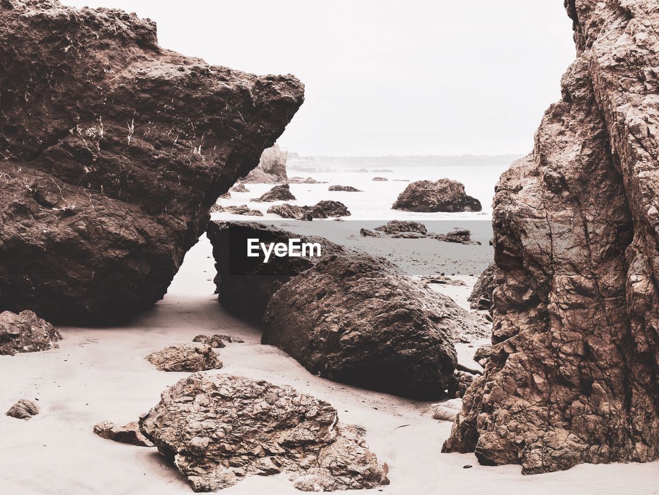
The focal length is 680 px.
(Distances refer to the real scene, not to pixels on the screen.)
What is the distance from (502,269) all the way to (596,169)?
806 mm

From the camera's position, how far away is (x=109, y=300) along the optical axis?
6.97m

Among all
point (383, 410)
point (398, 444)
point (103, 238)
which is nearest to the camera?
point (398, 444)

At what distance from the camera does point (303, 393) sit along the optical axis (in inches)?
156

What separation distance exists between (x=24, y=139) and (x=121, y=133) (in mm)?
930

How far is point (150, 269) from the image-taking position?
7093mm

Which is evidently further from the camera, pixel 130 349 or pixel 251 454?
pixel 130 349

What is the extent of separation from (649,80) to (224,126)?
4.67m

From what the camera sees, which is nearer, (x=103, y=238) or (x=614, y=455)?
(x=614, y=455)

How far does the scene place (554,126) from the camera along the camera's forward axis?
4.04 m

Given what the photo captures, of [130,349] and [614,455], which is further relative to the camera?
[130,349]

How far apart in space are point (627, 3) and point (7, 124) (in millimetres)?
5610

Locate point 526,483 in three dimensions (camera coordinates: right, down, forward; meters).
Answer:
(0.96, 1.15, 3.29)

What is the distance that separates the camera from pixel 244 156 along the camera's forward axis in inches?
295

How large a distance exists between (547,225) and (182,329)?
4625mm

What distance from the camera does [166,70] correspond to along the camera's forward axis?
6.93 meters

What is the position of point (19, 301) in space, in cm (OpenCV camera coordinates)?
(-299, 52, 659)

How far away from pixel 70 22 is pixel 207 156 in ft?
5.98

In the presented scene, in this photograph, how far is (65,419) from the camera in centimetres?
424

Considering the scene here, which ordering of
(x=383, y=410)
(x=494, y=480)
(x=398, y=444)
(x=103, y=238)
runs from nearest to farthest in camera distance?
1. (x=494, y=480)
2. (x=398, y=444)
3. (x=383, y=410)
4. (x=103, y=238)

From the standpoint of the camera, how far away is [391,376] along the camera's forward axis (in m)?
5.75

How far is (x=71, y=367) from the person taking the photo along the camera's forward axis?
5416mm

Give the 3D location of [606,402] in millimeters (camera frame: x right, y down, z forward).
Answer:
(1440, 802, 3500)
